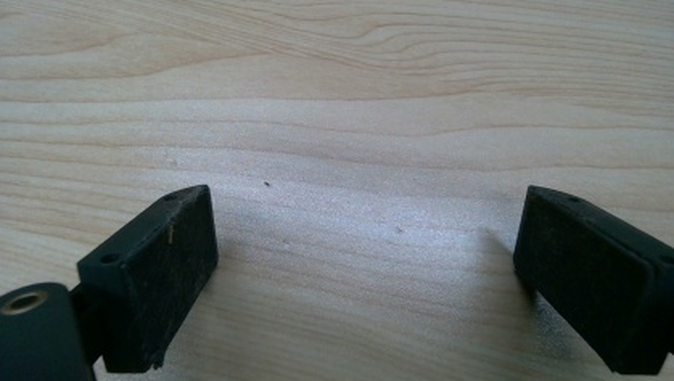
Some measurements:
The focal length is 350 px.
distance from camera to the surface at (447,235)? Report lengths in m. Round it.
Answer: Roughly 0.10 metres from the viewpoint.
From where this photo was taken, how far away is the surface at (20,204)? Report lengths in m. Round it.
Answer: Looks like 0.11 metres.
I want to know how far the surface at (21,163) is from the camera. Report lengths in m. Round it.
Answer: 0.11 metres from the camera.
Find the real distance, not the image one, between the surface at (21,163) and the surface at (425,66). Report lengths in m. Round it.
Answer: Just about 0.14 metres.
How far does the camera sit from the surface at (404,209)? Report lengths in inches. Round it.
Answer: Close to 4 inches.
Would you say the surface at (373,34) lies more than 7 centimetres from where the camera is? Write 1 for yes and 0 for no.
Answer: 1
